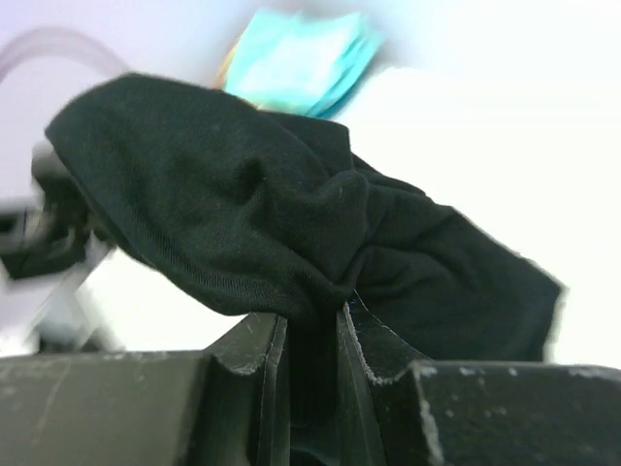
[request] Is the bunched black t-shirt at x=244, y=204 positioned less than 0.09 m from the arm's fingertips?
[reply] Yes.
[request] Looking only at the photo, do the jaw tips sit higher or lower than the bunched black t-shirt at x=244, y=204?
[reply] Lower.
